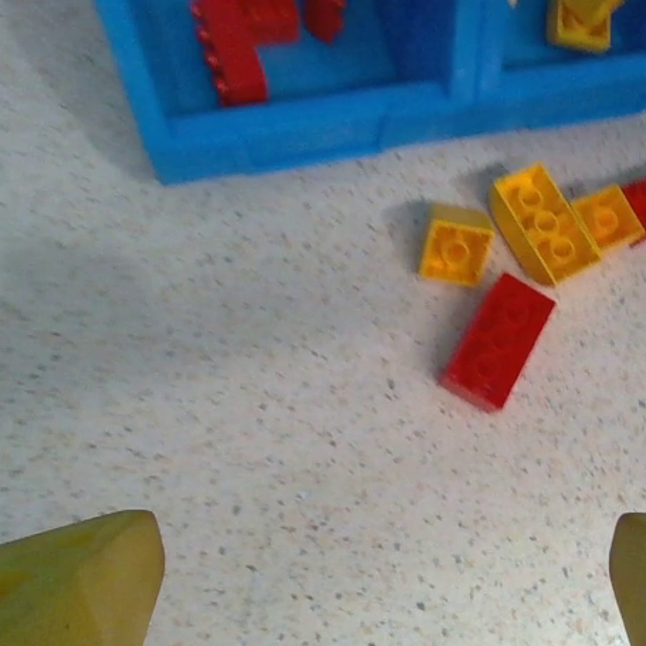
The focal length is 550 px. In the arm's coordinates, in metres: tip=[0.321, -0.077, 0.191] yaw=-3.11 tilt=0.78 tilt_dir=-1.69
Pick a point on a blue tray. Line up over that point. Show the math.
Blue tray: at (419, 70)
Going straight down, the gripper lands at: (328, 519)
Offset right in the picture ~ 0.036 m
Offset up in the picture ~ 0.221 m
Picture right, in the arm's axes = (cos(yaw), sin(yaw)) = (cos(-3.11), sin(-3.11)) = (-1.000, -0.032)
Picture up, in the arm's axes = (-sin(yaw), cos(yaw)) = (0.032, -1.000)
Move = offset right * picture right + offset up * picture up = 0.036 * (-1.000, -0.032) + 0.221 * (0.032, -1.000) = (-0.029, -0.222) m
New position = tip + move = (0.321, -0.077) + (-0.029, -0.222) = (0.292, -0.299) m
Distance to move = sqrt((-0.029)**2 + (-0.222)**2) = 0.224 m
Lined up to begin with (within 0.02 m)? 0.224 >= 0.02, so no
